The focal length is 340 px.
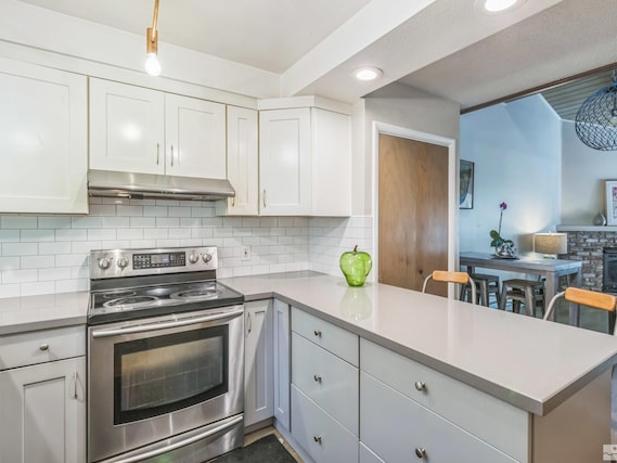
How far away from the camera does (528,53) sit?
216cm

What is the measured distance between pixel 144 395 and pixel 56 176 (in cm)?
122

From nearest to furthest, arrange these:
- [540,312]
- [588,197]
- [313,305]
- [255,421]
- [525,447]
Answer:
[525,447] < [313,305] < [255,421] < [540,312] < [588,197]

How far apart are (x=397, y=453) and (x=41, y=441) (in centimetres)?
152

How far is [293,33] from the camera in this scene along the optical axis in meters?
1.99

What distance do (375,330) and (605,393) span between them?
30.7 inches

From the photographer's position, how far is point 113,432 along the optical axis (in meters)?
1.63

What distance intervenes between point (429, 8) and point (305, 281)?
5.64 ft

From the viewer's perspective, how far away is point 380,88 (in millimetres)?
2343

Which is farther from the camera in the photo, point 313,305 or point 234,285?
point 234,285

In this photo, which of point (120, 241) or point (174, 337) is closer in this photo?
point (174, 337)

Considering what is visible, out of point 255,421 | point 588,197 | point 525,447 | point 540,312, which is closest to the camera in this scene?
point 525,447

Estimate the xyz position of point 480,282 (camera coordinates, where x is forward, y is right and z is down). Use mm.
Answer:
(3624, 1885, 556)

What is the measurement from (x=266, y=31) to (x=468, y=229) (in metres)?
3.76

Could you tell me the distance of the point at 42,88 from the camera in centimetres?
178

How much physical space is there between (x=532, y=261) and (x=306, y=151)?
9.13 feet

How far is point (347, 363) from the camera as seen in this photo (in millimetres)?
1468

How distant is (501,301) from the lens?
3563 mm

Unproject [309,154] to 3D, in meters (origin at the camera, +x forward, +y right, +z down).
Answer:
(2.39, 0.01, -0.54)

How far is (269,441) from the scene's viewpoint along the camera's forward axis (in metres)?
2.03

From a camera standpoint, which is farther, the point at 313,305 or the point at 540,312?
the point at 540,312

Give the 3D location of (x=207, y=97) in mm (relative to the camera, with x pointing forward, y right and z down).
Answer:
(2238, -653, -876)

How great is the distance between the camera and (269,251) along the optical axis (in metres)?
2.80
